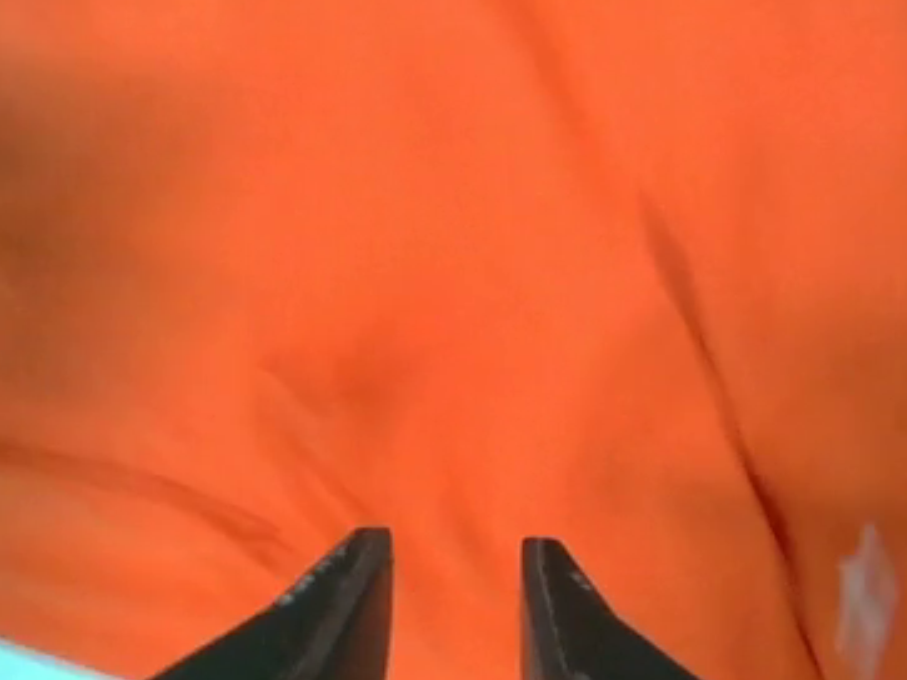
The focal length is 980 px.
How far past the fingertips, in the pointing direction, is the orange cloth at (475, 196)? Roughly 17.2 centimeters.
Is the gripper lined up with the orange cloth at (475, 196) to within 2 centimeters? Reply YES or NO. NO
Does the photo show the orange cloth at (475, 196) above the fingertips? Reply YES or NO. YES.
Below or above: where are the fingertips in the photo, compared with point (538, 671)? Above.
